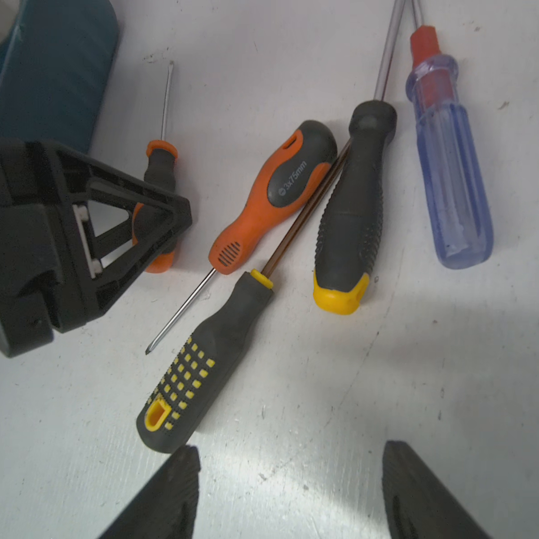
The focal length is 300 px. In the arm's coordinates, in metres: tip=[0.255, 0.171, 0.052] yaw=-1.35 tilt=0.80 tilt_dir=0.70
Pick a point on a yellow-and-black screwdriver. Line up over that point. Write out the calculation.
Yellow-and-black screwdriver: pixel (191, 373)
Where the gripper would land: (322, 426)
Gap right in the picture ≈ -0.055 m
Gap up in the picture ≈ 0.020 m
Picture right, in the arm's axes = (cos(yaw), sin(yaw)) = (cos(-1.35), sin(-1.35)) = (0.219, -0.976)
Picture up, in the arm's axes = (-sin(yaw), cos(yaw)) = (0.976, 0.219)
Move = gap right × picture right + gap up × picture up = -0.055 × (0.219, -0.976) + 0.020 × (0.976, 0.219) = (0.007, 0.058) m
Target = tip + move = (0.255, 0.171) + (0.007, 0.058) = (0.262, 0.229) m
Length of the move = √(0.007² + 0.058²) = 0.058 m
Lined up before the move (within 0.02 m)? 0.058 ≥ 0.02, so no
